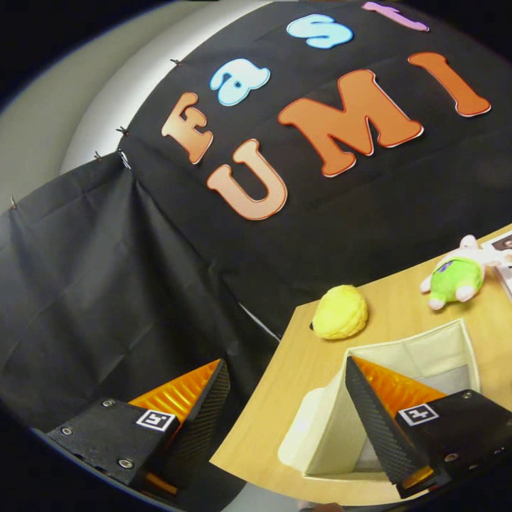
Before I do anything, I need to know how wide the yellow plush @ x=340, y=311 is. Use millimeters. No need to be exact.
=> 152 millimetres.
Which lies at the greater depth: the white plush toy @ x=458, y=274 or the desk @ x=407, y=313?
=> The desk.
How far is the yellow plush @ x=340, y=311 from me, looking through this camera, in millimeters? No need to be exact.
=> 600 millimetres.
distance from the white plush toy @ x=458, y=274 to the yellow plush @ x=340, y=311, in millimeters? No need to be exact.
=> 324 millimetres.
